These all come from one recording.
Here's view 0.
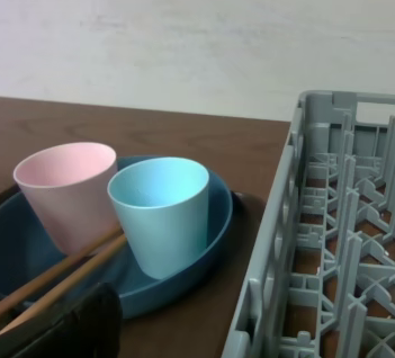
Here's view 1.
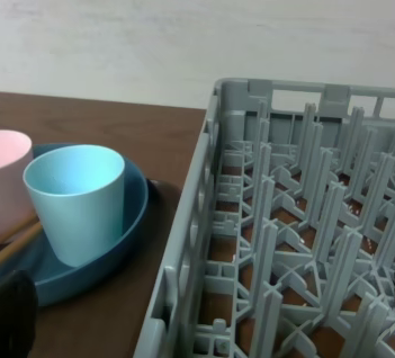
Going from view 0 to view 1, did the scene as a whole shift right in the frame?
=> no
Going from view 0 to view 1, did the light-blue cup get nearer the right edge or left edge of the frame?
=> left edge
